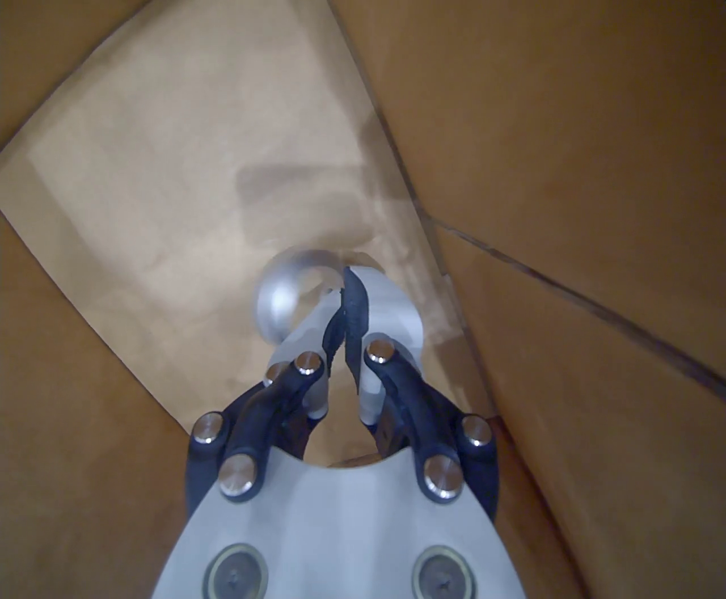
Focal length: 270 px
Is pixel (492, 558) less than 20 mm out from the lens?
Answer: No.
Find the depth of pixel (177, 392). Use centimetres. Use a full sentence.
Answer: The depth of pixel (177, 392) is 18.8 cm.
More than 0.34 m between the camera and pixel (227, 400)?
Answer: No.
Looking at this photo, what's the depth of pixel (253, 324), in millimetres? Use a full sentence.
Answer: In camera coordinates, pixel (253, 324) has a depth of 161 mm.
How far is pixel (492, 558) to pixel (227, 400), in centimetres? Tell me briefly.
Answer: Straight-line distance, pixel (492, 558) to pixel (227, 400): 18.0 cm.
